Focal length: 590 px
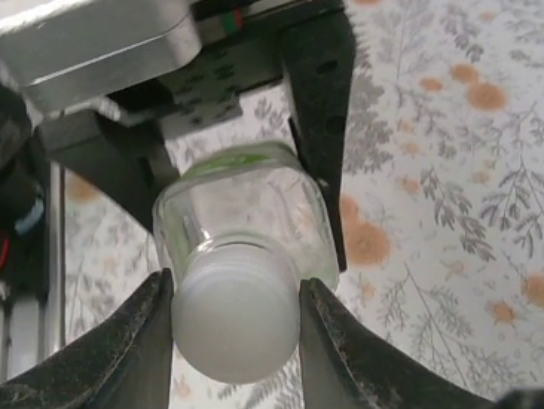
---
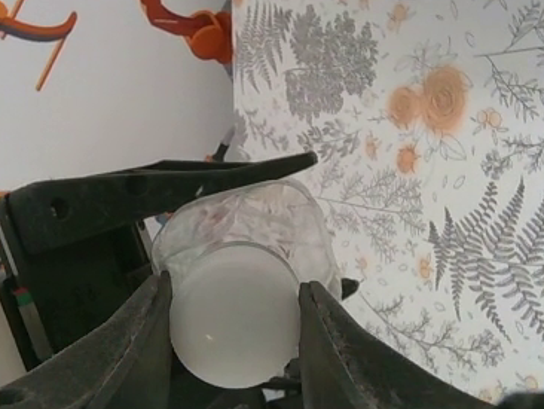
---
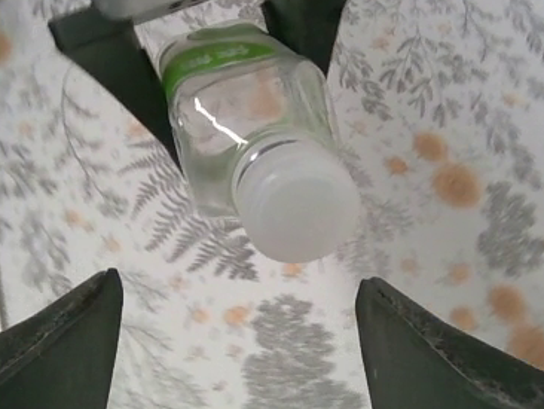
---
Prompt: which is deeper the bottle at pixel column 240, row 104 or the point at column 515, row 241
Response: The point at column 515, row 241 is the more distant one.

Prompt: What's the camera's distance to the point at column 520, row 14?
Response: Looks like 0.602 metres.

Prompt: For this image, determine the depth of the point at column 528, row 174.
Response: It's roughly 0.518 metres from the lens.

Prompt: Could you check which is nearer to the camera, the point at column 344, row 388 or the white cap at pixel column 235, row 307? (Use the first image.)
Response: It looks like the point at column 344, row 388 is nearer.

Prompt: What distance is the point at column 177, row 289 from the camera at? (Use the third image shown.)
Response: I'd say 0.445 metres.

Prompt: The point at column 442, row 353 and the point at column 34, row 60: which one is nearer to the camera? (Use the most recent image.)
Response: That would be the point at column 442, row 353.

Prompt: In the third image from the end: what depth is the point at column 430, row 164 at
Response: I'd say 0.547 metres.

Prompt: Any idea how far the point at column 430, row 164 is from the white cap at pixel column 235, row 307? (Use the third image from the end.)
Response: Roughly 0.438 metres in a straight line.

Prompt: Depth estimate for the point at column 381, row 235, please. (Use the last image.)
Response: Maybe 0.480 metres.

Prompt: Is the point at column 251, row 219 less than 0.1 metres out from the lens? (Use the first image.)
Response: no

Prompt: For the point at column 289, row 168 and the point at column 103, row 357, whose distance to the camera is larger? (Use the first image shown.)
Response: Looks like the point at column 289, row 168.

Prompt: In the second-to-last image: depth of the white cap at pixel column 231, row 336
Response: It's about 0.147 metres away.

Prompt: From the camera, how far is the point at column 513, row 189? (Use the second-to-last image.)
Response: The point at column 513, row 189 sits about 0.354 metres away.

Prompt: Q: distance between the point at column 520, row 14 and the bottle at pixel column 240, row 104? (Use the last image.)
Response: 0.519 metres

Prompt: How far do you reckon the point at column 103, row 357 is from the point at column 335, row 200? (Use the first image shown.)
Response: About 0.150 metres apart.

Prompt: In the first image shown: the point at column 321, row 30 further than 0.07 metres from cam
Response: yes

